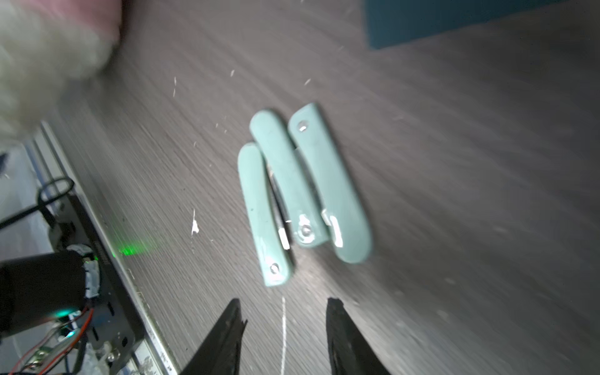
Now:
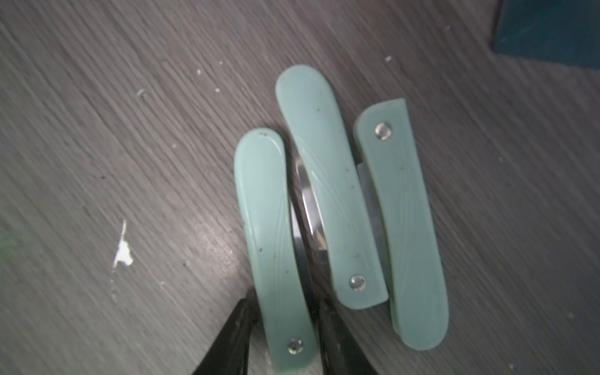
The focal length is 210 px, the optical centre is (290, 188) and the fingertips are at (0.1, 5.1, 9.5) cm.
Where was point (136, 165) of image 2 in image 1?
[196, 179]
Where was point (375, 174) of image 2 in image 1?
[304, 152]
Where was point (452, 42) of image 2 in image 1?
[346, 55]
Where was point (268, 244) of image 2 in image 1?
[256, 206]
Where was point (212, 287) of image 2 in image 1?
[234, 239]
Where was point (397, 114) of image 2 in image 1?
[309, 113]
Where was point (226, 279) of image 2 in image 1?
[240, 233]
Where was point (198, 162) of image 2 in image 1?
[221, 171]
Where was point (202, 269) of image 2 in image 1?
[228, 229]
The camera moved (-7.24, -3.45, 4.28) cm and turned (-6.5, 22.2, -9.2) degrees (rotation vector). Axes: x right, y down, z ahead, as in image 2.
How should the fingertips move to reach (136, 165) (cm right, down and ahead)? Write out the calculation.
Match in image 1: (196, 179)
Lens distortion: small
With the camera's turn undone = (196, 179) rotated by (6.5, -22.2, 9.2) degrees = (73, 120)
Shift in x = 73 - 136 = -63 px
Pixels from centre = 73 - 290 = -217 px
Depth = (focal length × move right - pixels from centre × move ahead) / shift = (210 × (-7.24) - (-217) × 4.28) / (-63) = (-1520.4 - (-928.76)) / (-63) = -591.64 / (-63) = 9.4 cm
Right of the camera = (x - centre x) × depth / focal length = (136 - 290) × 9.4 / 210 = -6.9 cm
Down from the camera = (y - centre y) × depth / focal length = (165 - 188) × 9.4 / 210 = -1.0 cm
Offset = (right, down, depth) - fingertips = (-6.9, -1.0, 9.4) - (0.1, 5.1, 9.5) = (-7.0, -6.1, -0.1) cm
Between the fingers? no
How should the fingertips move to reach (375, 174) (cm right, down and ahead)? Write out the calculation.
Match in image 1: (304, 152)
Lens distortion: small
With the camera's turn undone = (304, 152) rotated by (6.5, -22.2, 9.2) degrees = (228, 120)
Shift in x = 228 - 375 = -147 px
Pixels from centre = 228 - 290 = -62 px
Depth = (focal length × move right - pixels from centre × move ahead) / shift = (210 × (-7.24) - (-62) × 4.28) / (-147) = (-1520.4 - (-265.36)) / (-147) = -1255.04 / (-147) = 8.5 cm
Right of the camera = (x - centre x) × depth / focal length = (375 - 290) × 8.5 / 210 = 3.4 cm
Down from the camera = (y - centre y) × depth / focal length = (174 - 188) × 8.5 / 210 = -0.6 cm
Offset = (right, down, depth) - fingertips = (3.4, -0.6, 8.5) - (0.1, 5.1, 9.5) = (3.3, -5.7, -1.0) cm
Between the fingers? no
